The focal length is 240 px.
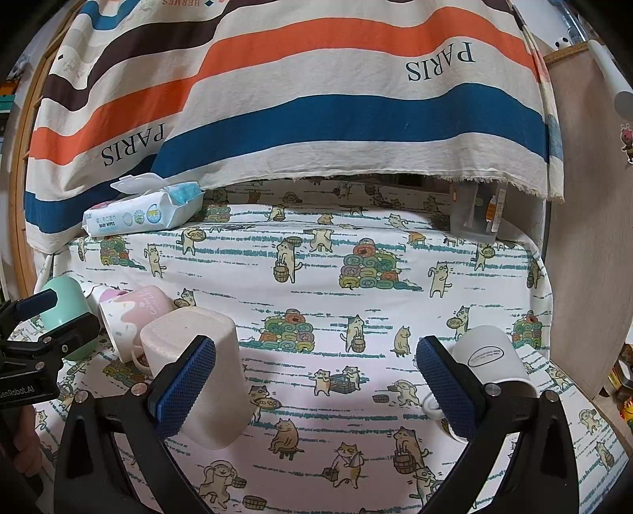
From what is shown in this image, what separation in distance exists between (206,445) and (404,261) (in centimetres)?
28.9

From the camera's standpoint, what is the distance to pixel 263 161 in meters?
0.315

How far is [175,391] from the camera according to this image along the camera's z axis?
68 millimetres

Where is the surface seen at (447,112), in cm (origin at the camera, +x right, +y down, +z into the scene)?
(16.6, -19.6, 23.0)

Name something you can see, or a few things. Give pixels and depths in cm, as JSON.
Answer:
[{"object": "beige cup", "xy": [225, 389], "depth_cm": 15.1}, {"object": "bench", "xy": [336, 276], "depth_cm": 29.3}, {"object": "white mug", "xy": [492, 356], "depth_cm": 16.3}]

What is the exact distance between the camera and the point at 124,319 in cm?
21.0

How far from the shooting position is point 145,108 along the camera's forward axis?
26.3cm

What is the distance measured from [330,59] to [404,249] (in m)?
0.272

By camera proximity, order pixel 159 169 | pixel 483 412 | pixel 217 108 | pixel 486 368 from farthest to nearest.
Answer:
pixel 159 169, pixel 217 108, pixel 486 368, pixel 483 412

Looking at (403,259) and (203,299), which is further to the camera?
(203,299)

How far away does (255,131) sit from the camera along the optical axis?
0.304 m

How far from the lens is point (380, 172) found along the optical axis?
0.303m

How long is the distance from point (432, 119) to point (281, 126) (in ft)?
0.679

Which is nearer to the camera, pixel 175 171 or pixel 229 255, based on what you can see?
pixel 229 255

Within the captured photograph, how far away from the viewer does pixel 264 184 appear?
1.352 ft

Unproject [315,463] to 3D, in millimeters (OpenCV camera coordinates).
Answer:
(-1, 156, 147)

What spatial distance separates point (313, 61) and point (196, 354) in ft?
1.147

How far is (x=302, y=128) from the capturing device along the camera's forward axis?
0.914ft
